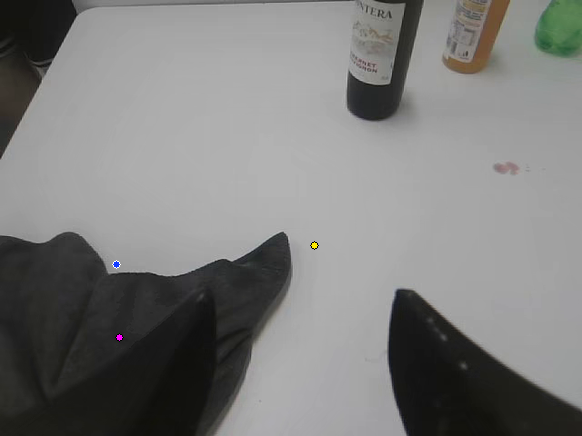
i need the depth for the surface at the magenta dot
Maybe 0.294 metres.

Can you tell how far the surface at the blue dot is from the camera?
Close to 0.361 metres.

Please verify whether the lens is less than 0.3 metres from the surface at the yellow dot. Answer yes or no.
No

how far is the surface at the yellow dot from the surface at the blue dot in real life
I'd say 0.160 metres.

